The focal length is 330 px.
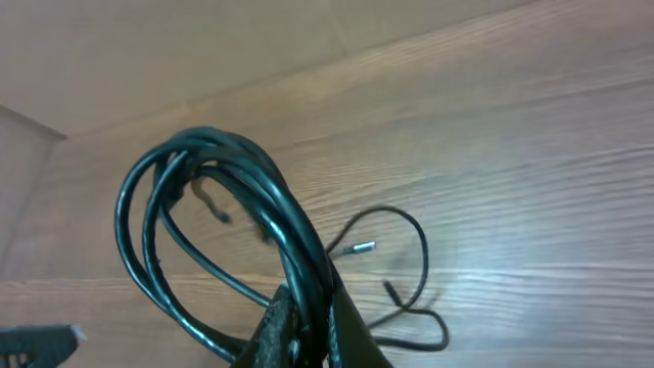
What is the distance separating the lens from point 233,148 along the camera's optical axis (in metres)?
0.102

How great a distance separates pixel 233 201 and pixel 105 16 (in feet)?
1.219

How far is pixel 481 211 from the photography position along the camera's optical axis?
1.298 feet

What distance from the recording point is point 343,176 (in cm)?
49.5

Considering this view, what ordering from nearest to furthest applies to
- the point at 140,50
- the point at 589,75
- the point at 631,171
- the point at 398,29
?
1. the point at 631,171
2. the point at 589,75
3. the point at 398,29
4. the point at 140,50

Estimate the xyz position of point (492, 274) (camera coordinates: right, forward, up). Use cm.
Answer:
(18.6, 36.6, -10.2)

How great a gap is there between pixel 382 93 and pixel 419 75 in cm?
6.1

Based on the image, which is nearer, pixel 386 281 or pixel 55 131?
pixel 386 281

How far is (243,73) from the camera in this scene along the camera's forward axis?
64.9 centimetres

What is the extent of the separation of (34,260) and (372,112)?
2.711 ft

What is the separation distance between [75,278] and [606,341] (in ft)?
2.793

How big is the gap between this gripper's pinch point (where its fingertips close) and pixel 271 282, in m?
0.404

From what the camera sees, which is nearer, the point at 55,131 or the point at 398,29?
the point at 398,29

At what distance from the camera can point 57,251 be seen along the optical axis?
72.7 centimetres

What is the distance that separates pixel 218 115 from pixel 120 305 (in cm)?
39.5

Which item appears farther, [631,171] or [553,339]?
[631,171]

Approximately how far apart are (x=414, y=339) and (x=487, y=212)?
0.171 meters

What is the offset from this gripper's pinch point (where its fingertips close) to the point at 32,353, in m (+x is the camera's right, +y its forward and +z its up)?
(-0.163, 0.089, -0.060)

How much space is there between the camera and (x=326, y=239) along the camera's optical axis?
0.466 meters

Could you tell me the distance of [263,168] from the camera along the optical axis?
9.4cm

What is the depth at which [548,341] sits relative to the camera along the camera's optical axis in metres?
0.324

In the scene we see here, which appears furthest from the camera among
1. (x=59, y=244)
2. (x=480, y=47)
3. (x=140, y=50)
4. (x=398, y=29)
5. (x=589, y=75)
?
(x=59, y=244)

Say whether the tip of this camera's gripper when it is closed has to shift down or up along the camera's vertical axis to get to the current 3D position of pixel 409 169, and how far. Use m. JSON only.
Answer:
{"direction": "up", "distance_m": 0.053}

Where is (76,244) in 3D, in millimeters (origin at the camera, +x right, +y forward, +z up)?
(-535, 708, -135)

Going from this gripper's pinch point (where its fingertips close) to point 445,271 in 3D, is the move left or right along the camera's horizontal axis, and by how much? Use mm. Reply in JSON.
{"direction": "right", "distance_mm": 142}

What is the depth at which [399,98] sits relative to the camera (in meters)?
0.506

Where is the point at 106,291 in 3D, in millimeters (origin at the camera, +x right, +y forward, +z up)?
(-406, 613, -204)
